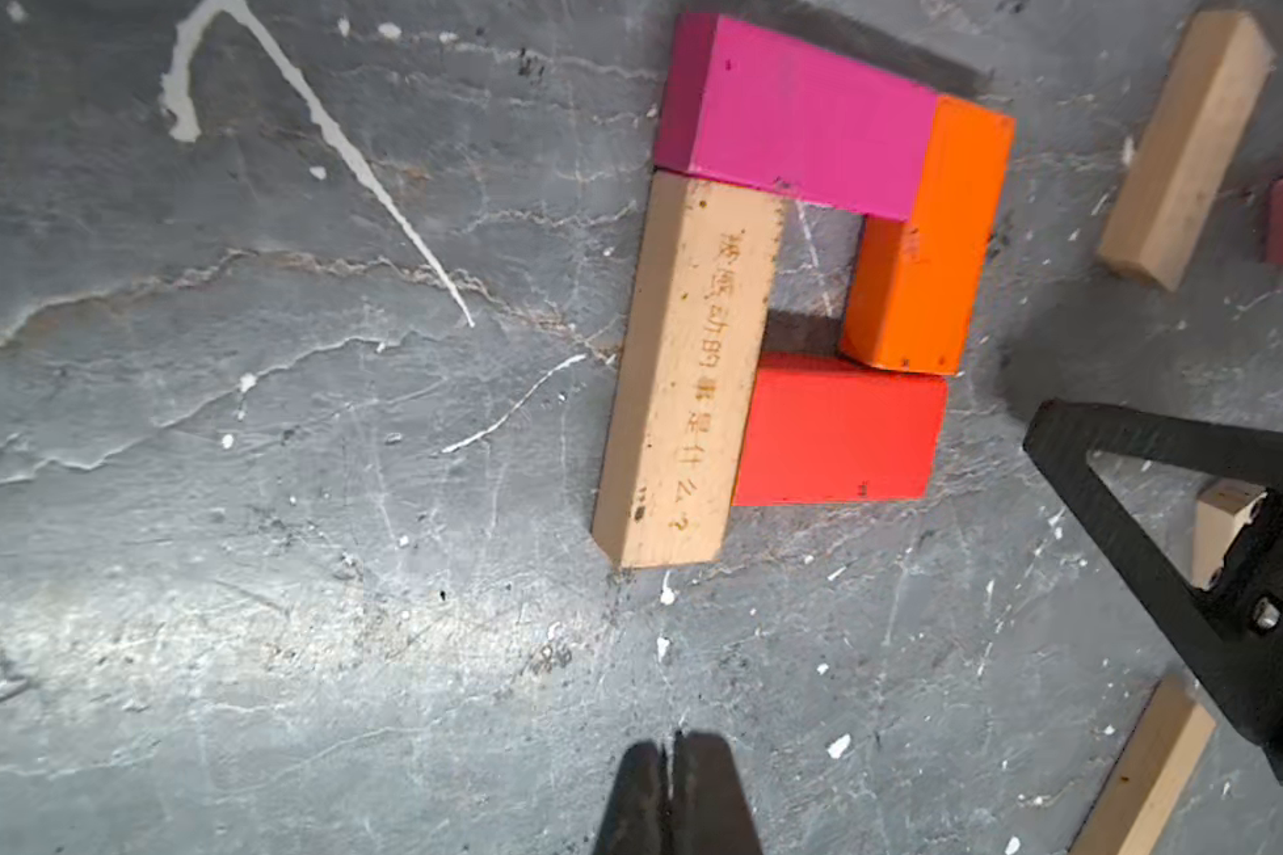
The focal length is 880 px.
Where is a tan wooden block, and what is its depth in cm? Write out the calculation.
Pixel: (692, 324)
Opposite edges: (652, 565), (721, 183)
Size in the image = sqrt((721 - 652)^2 + (565 - 183)^2) = 388 px
Real size ≈ 7.4 cm
Depth = focal length * real size / size in the image = 880 * 7.4 / 388 = 16.8 cm
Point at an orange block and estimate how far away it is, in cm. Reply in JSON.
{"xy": [918, 269], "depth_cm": 20.3}
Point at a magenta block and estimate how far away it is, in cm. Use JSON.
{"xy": [796, 122], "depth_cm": 17.6}
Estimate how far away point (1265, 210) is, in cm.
30.8
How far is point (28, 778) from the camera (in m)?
0.142
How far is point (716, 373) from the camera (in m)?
0.180
